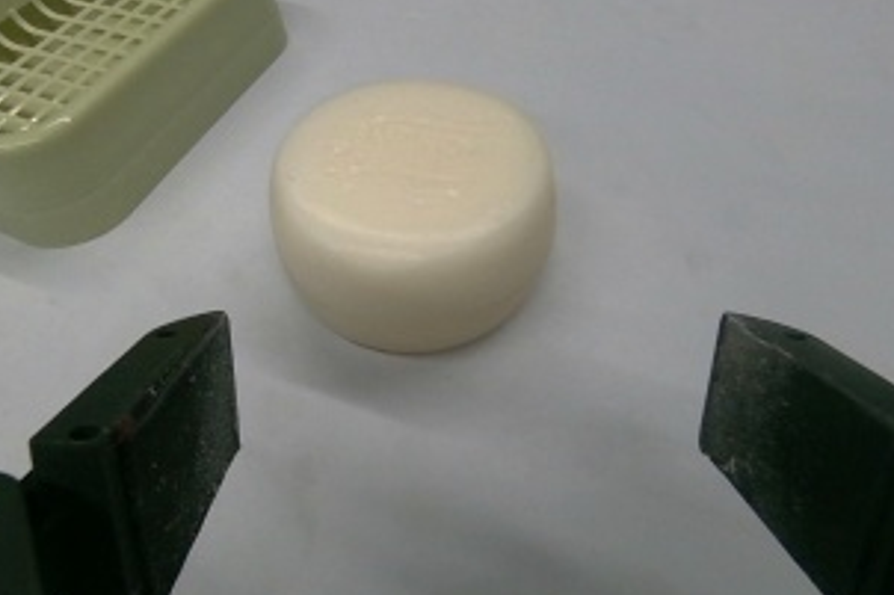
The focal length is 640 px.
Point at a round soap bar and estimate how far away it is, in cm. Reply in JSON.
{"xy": [412, 214], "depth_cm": 13.2}
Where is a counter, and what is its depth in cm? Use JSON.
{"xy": [750, 152], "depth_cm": 19.3}
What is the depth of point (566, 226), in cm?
17.9
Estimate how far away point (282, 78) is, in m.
0.219
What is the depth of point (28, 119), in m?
0.186
